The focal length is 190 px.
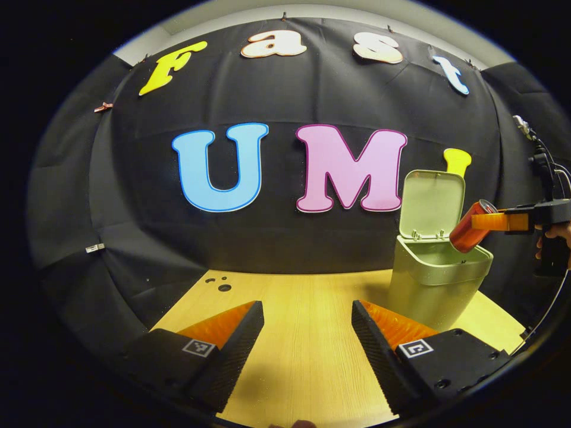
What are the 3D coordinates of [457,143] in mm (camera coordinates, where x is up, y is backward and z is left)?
(330, -465, -664)

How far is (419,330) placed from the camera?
68 millimetres

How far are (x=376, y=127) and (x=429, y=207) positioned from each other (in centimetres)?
32.2

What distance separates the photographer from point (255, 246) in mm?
655

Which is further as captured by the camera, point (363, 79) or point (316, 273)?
point (316, 273)

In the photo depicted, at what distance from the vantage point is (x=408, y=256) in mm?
319

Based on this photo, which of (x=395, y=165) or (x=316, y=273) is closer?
(x=395, y=165)

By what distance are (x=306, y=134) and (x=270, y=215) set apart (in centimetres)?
30.9

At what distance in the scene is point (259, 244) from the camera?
25.61 inches

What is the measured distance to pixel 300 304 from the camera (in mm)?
548

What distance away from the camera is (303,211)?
0.59 meters

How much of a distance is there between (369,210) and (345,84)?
0.49 m

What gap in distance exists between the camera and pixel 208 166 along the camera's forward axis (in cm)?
55.8

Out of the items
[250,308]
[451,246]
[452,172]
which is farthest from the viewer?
[452,172]

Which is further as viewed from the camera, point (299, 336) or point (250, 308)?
point (299, 336)

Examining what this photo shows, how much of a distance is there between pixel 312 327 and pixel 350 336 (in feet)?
0.36

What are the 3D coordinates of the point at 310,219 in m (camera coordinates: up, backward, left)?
(-0.018, -0.606, -0.079)

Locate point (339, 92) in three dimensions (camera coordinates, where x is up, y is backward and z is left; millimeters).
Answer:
(442, -470, -159)

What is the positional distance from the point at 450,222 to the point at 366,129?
0.41 m

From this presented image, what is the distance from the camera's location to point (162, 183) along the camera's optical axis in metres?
0.57

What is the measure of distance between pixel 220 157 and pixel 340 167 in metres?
0.37

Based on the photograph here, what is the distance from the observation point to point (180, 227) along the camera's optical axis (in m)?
0.63

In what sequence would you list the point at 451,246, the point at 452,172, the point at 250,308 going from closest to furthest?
the point at 250,308
the point at 451,246
the point at 452,172
